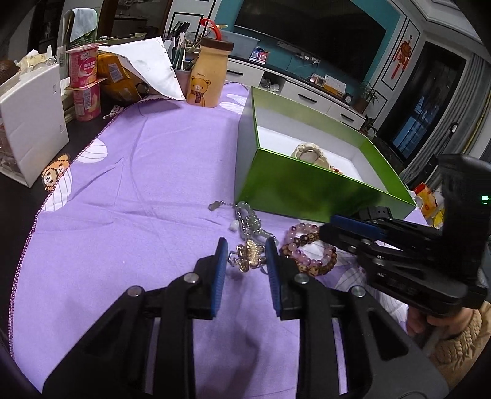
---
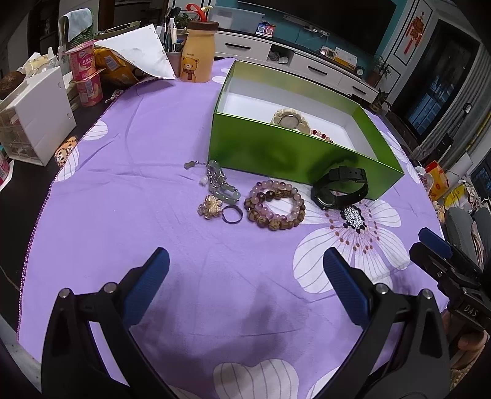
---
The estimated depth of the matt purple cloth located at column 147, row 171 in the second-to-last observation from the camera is 18.7 cm.
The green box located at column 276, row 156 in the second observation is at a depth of 20.5 cm.
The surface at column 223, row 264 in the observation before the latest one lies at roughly 9.5 cm from the camera.
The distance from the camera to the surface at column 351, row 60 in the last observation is 157.5 cm.
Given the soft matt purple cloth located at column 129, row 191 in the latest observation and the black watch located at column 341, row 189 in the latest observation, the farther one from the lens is the black watch.
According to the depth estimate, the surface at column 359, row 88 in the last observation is 165.5 cm from the camera.
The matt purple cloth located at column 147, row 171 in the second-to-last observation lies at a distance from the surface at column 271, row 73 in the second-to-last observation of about 183.7 cm.
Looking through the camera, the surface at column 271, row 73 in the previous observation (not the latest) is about 156.4 cm away.
